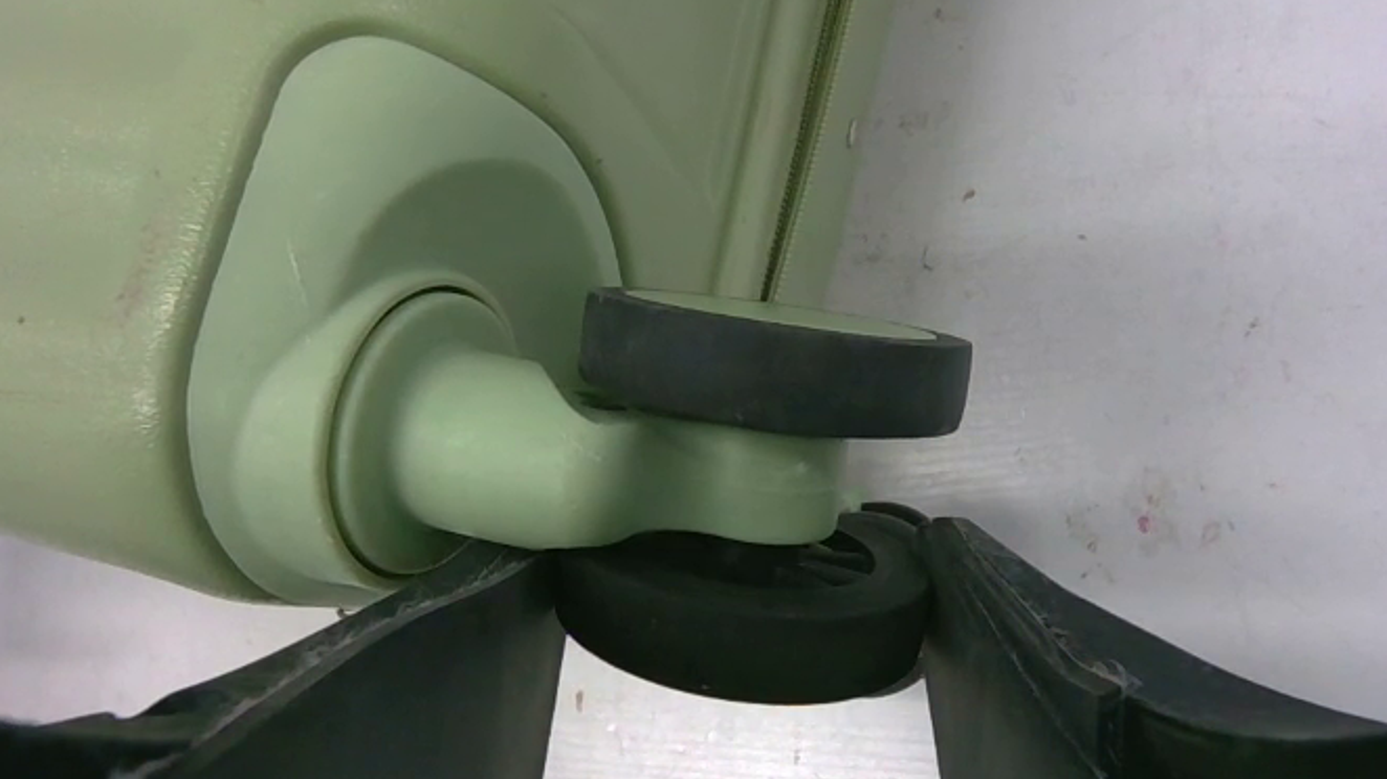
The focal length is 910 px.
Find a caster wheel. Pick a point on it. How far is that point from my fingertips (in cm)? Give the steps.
Where the fingertips would meet: at (741, 529), depth ≈ 14.9 cm
Caster wheel: at (738, 639), depth ≈ 10.5 cm
Ahead = object depth - fingertip depth = 10.5 - 14.9 = -4.4 cm
Right of the fingertips ≈ 0.1 cm
Down from the fingertips ≈ 0.7 cm
Distance = sqrt(ahead^2 + right^2 + down^2) = sqrt((-4.4)^2 + 0.1^2 + 0.7^2) = 4.5 cm
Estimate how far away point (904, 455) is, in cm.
32.4
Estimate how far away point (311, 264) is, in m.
0.103
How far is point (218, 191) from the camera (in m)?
0.102
